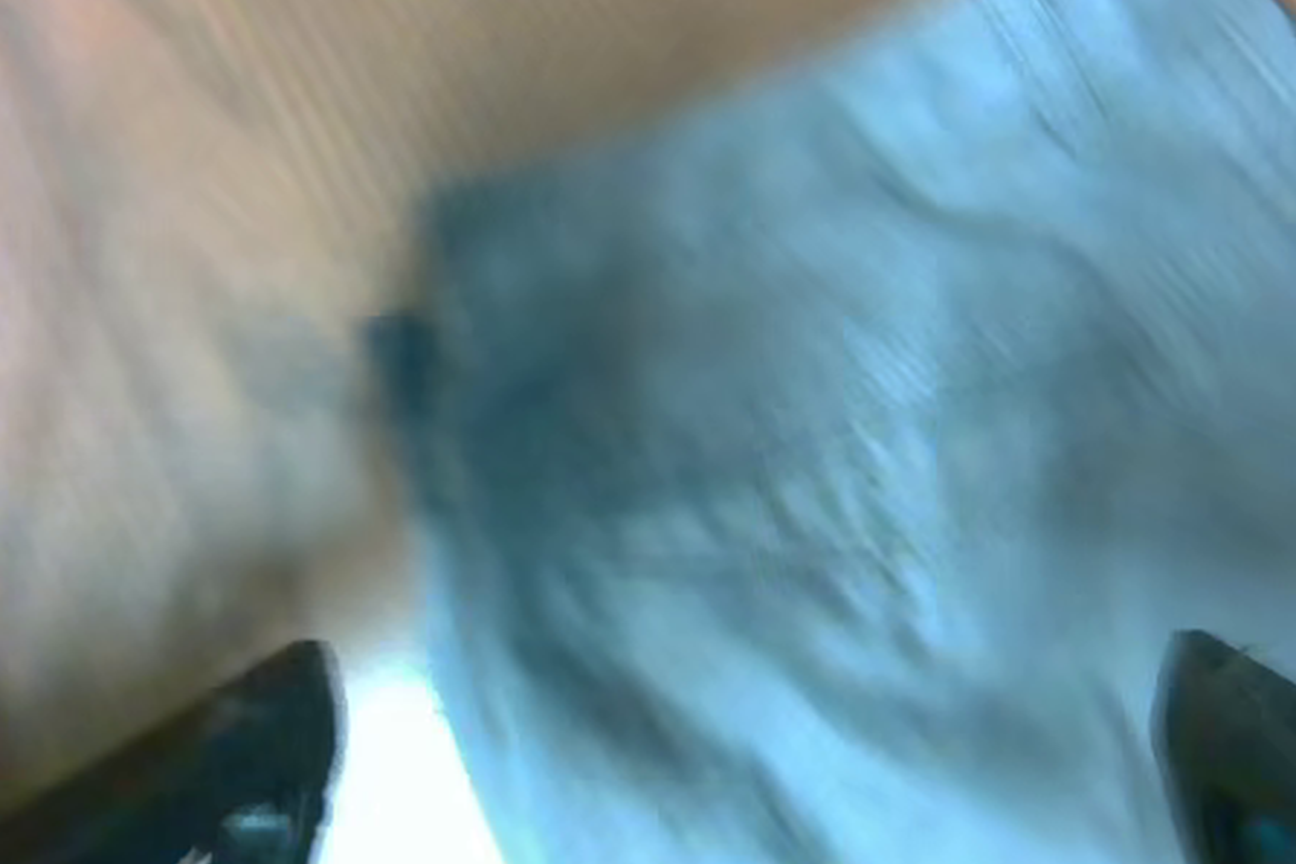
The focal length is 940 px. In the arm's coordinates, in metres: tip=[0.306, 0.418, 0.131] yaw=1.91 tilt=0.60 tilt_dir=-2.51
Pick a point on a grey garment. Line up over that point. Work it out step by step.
Grey garment: pixel (1030, 349)
Spot straight below the gripper: (855, 595)
Offset right in the image ≈ 0.042 m
Offset up in the image ≈ 0.059 m
Image right, in the arm's axes = (cos(yaw), sin(yaw)) = (cos(1.91), sin(1.91)) = (-0.333, 0.943)
Image up, in the arm's axes = (-sin(yaw), cos(yaw)) = (-0.943, -0.333)
Move = offset right × image right + offset up × image up = 0.042 × (-0.333, 0.943) + 0.059 × (-0.943, -0.333) = (-0.070, 0.020) m
New position = tip + move = (0.306, 0.418) + (-0.070, 0.020) = (0.236, 0.438) m
Distance to move = √((-0.070)² + 0.020²) = 0.073 m
Lined up to begin with (within 0.02 m)? 0.073 ≥ 0.02, so no
